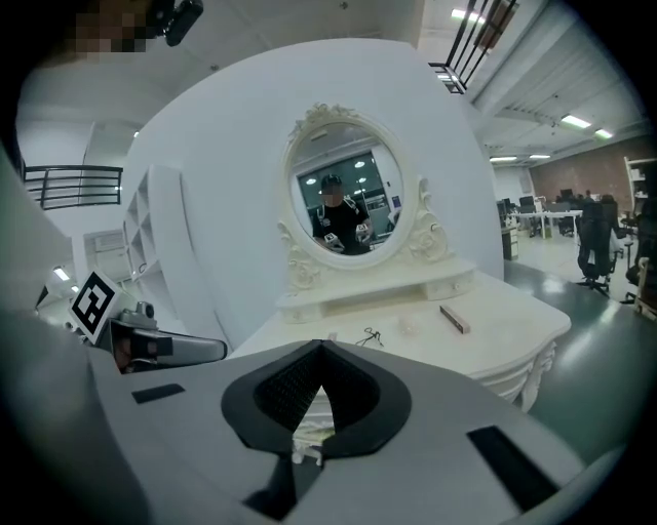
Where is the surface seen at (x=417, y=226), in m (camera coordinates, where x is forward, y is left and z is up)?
(0.517, -0.338, 0.141)

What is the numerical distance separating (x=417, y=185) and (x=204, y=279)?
4.242ft

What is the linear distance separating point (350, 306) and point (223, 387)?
0.604 m

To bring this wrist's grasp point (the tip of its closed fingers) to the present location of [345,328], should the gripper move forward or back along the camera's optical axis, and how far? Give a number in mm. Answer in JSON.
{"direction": "forward", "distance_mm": 366}

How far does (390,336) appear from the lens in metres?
0.368

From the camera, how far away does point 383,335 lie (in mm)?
382

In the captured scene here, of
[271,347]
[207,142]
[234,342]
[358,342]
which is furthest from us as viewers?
[234,342]

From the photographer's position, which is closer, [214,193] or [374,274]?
[374,274]

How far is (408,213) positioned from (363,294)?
0.356m

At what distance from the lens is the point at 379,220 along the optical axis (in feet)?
1.922

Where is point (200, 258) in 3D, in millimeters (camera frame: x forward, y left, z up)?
(873, 836, 36)

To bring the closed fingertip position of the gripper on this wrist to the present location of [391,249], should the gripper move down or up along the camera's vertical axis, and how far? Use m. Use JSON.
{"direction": "up", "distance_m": 0.108}

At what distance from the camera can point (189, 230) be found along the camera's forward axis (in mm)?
854

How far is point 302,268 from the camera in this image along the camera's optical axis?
0.649 metres

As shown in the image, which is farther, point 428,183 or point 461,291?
point 428,183

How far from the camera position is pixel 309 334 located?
49.4cm

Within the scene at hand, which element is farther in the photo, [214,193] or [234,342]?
[234,342]

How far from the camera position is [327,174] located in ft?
1.947

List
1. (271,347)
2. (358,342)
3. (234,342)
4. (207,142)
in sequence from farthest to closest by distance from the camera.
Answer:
(234,342) > (207,142) > (271,347) > (358,342)

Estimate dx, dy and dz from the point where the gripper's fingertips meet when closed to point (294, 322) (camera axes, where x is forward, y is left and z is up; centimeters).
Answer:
(48.0, 11.9, -17.8)

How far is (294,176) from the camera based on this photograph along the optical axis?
2.030ft

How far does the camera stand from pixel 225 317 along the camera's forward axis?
92.5cm

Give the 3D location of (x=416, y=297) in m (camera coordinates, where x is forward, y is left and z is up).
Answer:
(0.513, -0.329, -0.123)

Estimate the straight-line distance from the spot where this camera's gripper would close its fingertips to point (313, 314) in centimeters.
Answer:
48.4

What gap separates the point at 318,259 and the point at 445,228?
1.676 feet

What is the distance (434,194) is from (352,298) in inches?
20.52

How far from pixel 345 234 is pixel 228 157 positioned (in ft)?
2.530
